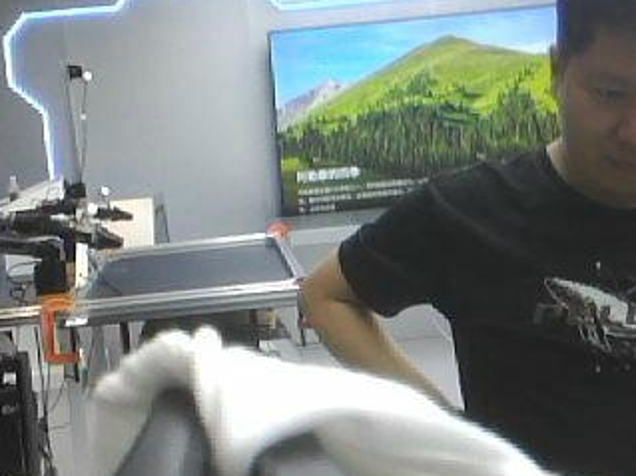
Estimate how far from the lens the spot at (x=22, y=14) is.
Approximately 5.30 m.
What depth would a depth sensor at the camera report for the spot at (x=186, y=188)?
The depth is 5.43 m.
Of the spot at (x=84, y=329) and the spot at (x=397, y=100), which one is farther from the camera?
The spot at (x=397, y=100) sits farther back.
Along the viewing direction, how far away is the spot at (x=12, y=349)?
Its depth is about 2.66 m.
So how far away from us is the spot at (x=627, y=212) in this picture?
1.04 m from the camera.
distance from camera to the spot at (x=208, y=228)?
Its depth is about 5.46 m.
